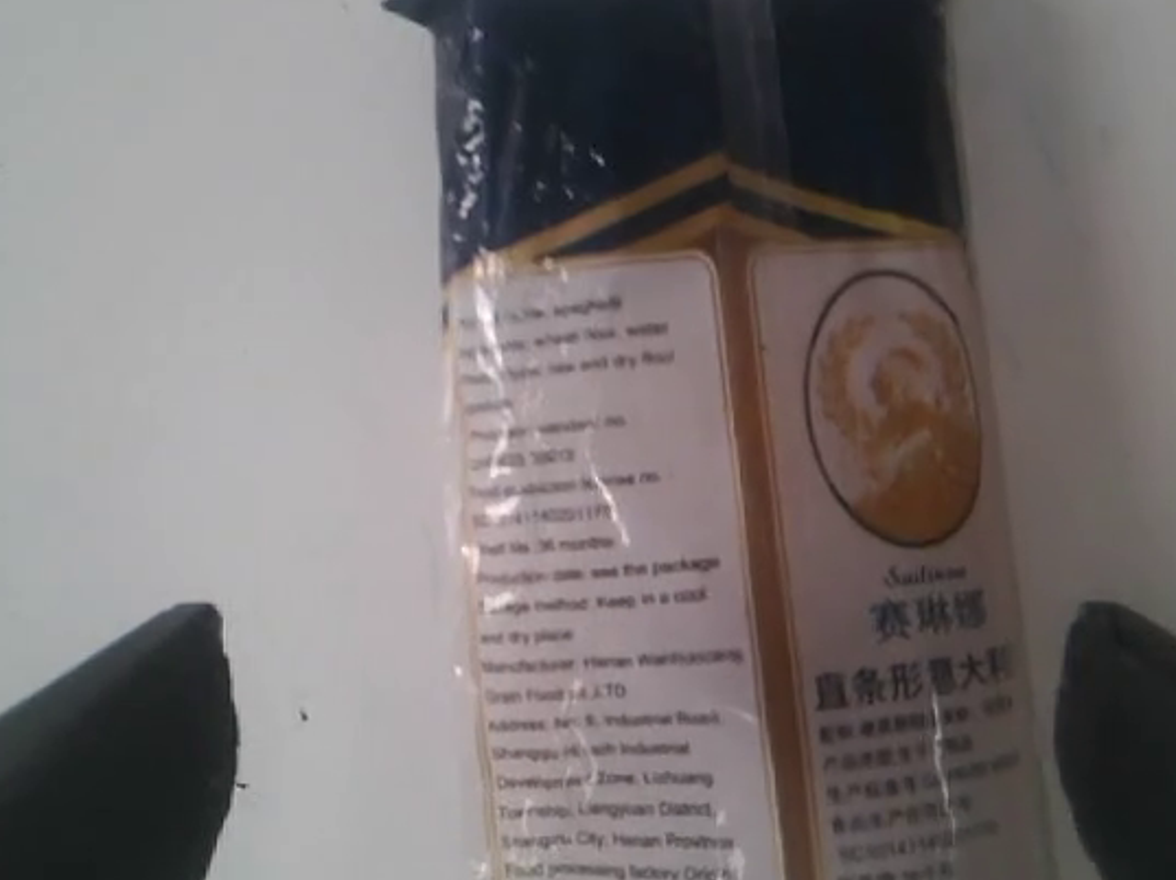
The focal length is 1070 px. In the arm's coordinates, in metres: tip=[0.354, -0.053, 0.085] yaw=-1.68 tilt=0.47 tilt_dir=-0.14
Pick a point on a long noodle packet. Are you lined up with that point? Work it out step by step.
Long noodle packet: at (743, 666)
Going straight down, the gripper lands at: (642, 640)
Error right in the picture ≈ 0.014 m
Error up in the picture ≈ -0.003 m
Picture right, in the arm's axes = (cos(yaw), sin(yaw)) = (cos(-1.68), sin(-1.68)) = (-0.109, -0.994)
Picture up, in the arm's axes = (-sin(yaw), cos(yaw)) = (0.994, -0.109)
Move = error right · picture right + error up · picture up = 0.014 · (-0.109, -0.994) + (-0.003) · (0.994, -0.109) = (-0.005, -0.014) m
New position = tip + move = (0.354, -0.053) + (-0.005, -0.014) = (0.349, -0.067) m
Length of the move = √((-0.005)² + (-0.014)²) = 0.015 m
Lined up (within 0.02 m)? 0.015 < 0.02, so yes
